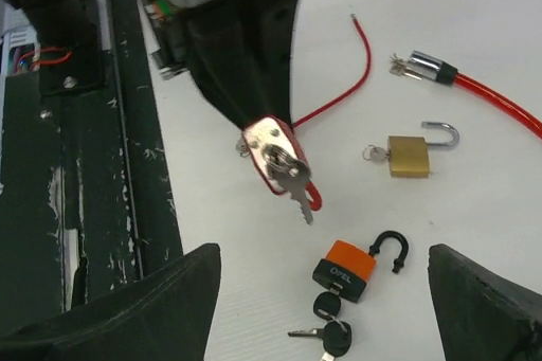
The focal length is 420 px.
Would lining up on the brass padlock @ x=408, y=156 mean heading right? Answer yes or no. Yes.
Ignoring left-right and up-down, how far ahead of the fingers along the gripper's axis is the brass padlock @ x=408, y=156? About 23.8 centimeters.
